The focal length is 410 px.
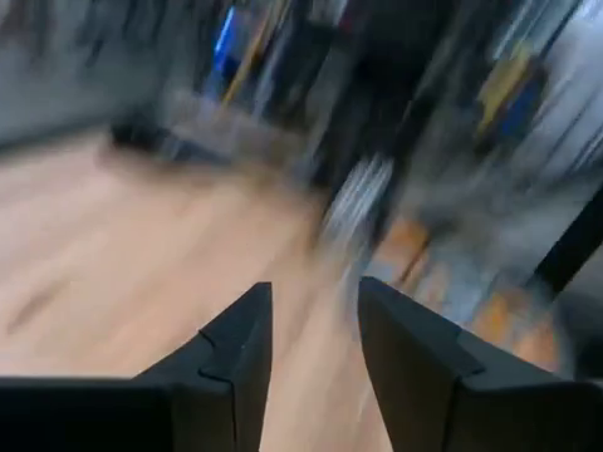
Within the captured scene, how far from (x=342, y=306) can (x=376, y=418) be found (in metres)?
0.158

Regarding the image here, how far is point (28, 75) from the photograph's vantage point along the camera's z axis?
2.711m

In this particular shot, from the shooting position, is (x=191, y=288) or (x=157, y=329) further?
(x=191, y=288)

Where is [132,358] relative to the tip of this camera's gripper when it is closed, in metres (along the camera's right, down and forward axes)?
(-0.148, 0.094, 0.230)

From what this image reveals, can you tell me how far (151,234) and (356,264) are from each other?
292 millimetres

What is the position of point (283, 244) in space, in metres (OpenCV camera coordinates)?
(-0.028, 0.027, 0.606)

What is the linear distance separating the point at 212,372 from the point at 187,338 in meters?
0.348

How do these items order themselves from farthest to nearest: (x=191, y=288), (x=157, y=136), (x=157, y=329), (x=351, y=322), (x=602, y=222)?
1. (x=157, y=136)
2. (x=602, y=222)
3. (x=351, y=322)
4. (x=191, y=288)
5. (x=157, y=329)

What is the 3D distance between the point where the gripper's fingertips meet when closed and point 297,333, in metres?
0.353

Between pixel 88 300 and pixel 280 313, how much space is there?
0.670ft

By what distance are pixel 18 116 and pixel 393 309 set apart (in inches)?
105.47

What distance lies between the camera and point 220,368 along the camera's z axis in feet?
0.200

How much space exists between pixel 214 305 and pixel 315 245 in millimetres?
242

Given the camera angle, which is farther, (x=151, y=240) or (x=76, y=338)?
(x=151, y=240)

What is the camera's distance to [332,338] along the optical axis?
1.514 ft

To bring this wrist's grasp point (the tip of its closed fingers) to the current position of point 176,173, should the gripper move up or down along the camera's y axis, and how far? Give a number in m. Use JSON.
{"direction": "up", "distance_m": 0.106}

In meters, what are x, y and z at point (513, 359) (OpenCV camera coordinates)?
(0.033, 0.021, 0.065)

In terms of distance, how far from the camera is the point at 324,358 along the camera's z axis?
43.1 cm

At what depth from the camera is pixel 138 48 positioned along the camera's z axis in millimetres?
3163

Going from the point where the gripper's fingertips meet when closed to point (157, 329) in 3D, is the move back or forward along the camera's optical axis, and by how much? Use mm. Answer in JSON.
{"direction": "forward", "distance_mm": 268}

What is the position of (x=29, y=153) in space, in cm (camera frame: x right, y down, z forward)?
(-39.1, -10.4, 55.7)

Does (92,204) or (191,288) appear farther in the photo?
(92,204)

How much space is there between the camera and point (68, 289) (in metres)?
0.378

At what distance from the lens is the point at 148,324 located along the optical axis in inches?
14.94

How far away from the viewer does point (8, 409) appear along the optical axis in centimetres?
3.2

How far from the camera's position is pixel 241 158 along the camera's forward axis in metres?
0.818

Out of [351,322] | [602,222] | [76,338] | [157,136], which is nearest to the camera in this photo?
[76,338]
